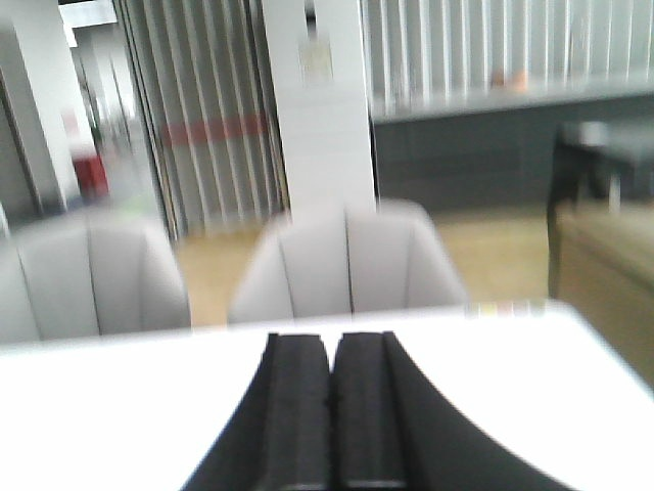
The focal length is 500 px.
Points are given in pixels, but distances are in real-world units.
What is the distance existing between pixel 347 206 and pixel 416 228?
0.166m

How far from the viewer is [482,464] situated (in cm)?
7.2

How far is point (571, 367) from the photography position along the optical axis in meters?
0.731

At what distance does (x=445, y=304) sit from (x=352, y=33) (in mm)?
2326

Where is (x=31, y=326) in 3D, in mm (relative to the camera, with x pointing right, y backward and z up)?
(-675, -1172, -215)

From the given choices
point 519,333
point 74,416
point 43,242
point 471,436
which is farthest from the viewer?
point 43,242

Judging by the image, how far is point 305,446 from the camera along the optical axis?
0.081 m

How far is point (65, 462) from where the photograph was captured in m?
0.661

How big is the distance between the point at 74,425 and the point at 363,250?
0.604 meters

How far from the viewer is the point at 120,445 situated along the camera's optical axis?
0.681 m

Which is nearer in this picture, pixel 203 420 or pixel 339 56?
pixel 203 420

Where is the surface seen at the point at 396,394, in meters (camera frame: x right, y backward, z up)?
(0.013, -0.091, -0.029)

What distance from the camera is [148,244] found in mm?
1178

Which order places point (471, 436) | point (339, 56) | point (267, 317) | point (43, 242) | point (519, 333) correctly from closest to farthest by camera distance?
point (471, 436) → point (519, 333) → point (267, 317) → point (43, 242) → point (339, 56)

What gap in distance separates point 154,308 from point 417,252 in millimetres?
603

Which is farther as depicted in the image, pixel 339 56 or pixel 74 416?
pixel 339 56

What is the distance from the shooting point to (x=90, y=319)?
4.006 ft

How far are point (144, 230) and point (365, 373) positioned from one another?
1183 mm

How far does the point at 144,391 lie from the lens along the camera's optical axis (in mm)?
788

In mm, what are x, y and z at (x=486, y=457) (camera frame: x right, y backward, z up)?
(24, -73, -32)

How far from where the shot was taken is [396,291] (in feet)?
3.420

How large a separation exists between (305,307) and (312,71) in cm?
223.3
